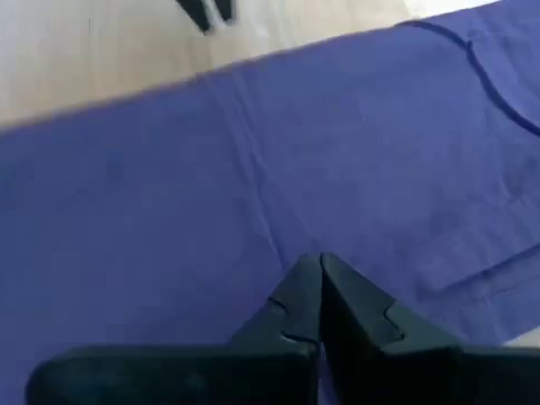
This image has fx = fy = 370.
- How far is the point at column 20, row 109 away from the point at column 196, row 64? I need it in cm. Leave out the unit.
= 6.6
- Looking at this photo, what's the depth of the point at column 503, row 290? I need it in cm. Leave out the unit.
= 11.3
- Estimate the camera's range to the point at column 510, row 159. I need it in cm. Leave out the unit.
= 12.8
- Compute the norm of the vector from the point at column 416, row 158 to the point at column 200, row 64. I need it in cm. Leave out the unit.
= 9.1
- How much depth separates the point at column 207, row 204 from the point at column 196, row 64? I need it in cm. Leave out the unit.
= 2.3
- Looking at this photo, what's the depth of the point at column 200, row 64? I need it in cm. Leave out the unit.
= 14.7
- what is distance of the point at column 20, row 109 to the camera
I need it in cm. Leave out the unit.
= 13.6
